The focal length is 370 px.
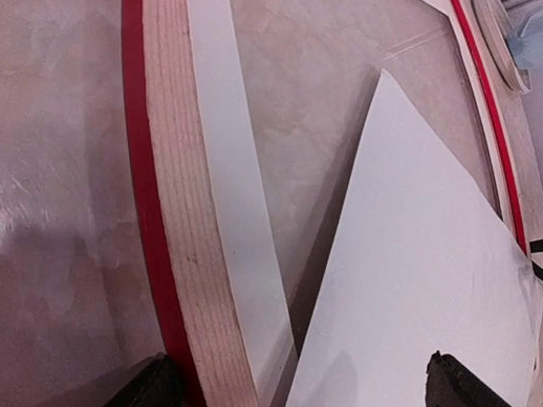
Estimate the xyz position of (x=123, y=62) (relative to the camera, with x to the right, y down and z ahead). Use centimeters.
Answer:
(-4.8, -4.5, 10.7)

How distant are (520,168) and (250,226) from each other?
43.4 cm

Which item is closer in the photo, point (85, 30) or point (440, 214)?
point (85, 30)

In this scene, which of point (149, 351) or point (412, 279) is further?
point (412, 279)

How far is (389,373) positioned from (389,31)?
21.1 centimetres

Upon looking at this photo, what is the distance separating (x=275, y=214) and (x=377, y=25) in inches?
6.25

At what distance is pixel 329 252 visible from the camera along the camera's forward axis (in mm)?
152

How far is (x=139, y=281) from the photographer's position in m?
0.10

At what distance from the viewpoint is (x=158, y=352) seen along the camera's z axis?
0.330ft

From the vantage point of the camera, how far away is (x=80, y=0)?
0.327 feet

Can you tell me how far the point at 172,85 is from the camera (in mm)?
103

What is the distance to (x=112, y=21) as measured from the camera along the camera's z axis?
0.350 ft

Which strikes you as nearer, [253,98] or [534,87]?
[253,98]

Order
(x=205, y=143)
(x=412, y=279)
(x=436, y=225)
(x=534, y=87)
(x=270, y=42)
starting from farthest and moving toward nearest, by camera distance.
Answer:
1. (x=534, y=87)
2. (x=436, y=225)
3. (x=412, y=279)
4. (x=270, y=42)
5. (x=205, y=143)

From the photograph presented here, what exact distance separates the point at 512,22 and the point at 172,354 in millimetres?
756

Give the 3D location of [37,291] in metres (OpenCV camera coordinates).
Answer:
(-0.062, 0.023, 0.083)

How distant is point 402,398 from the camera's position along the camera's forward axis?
0.16 metres

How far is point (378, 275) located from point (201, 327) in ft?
0.33

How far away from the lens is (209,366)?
0.10m

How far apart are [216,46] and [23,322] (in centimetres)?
11.4

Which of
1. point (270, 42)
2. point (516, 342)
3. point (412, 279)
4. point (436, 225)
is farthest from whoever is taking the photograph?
point (516, 342)

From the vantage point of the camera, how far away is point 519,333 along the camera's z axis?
0.961ft

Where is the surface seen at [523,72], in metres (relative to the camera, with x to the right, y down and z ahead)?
(0.420, -0.219, 0.493)
